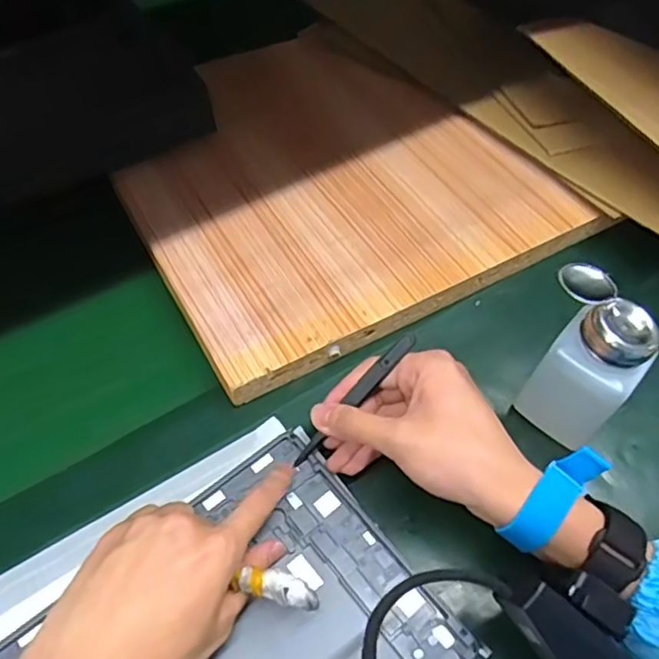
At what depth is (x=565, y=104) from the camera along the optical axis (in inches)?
21.59

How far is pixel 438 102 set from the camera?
58.3 centimetres

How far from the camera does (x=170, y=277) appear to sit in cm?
45.3

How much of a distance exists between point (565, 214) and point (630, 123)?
8.2cm

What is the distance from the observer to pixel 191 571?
0.286 metres

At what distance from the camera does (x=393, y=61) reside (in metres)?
0.622

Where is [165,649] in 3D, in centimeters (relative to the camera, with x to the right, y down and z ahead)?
(-7.3, 14.2, 26.9)

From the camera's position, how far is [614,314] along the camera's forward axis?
0.342 m

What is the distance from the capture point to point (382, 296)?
0.445m

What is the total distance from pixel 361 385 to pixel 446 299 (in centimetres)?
13.1

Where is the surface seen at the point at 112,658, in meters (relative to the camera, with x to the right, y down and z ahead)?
(-0.092, 0.139, 0.257)

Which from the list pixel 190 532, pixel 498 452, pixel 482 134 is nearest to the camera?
pixel 190 532

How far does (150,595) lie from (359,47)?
56.3 cm

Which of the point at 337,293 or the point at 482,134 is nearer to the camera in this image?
the point at 337,293

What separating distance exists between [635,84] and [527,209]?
142 mm

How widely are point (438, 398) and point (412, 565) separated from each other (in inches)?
4.05

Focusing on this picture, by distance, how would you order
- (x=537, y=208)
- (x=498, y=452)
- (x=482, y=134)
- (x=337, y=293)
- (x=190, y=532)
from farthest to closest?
(x=482, y=134) > (x=537, y=208) > (x=337, y=293) > (x=498, y=452) > (x=190, y=532)

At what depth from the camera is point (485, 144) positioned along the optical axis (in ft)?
1.808

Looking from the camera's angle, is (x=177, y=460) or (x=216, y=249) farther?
(x=216, y=249)

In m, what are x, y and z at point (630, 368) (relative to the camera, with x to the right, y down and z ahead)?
(0.172, 0.022, 0.347)

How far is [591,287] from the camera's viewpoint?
349 millimetres

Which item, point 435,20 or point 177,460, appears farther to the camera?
point 435,20

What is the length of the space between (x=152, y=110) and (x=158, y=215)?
120 mm
